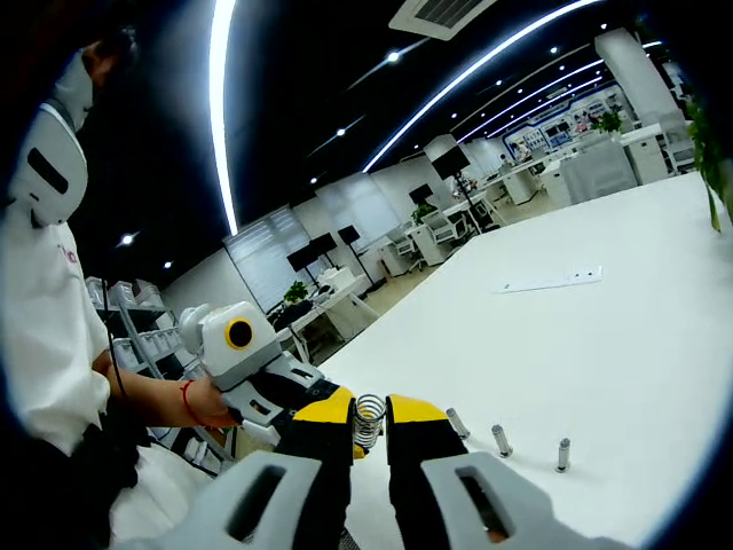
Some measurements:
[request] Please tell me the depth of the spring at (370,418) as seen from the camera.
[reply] 0.3 feet.
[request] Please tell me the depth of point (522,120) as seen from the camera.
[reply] 16.5 feet.
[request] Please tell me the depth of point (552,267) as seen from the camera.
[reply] 1.6 feet.
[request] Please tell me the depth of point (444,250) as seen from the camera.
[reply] 12.8 feet.
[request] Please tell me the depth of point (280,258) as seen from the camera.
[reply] 15.1 feet.
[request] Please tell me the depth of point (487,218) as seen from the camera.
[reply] 12.7 feet.
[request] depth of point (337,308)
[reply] 9.9 feet.
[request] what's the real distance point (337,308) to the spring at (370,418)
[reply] 9.7 feet.
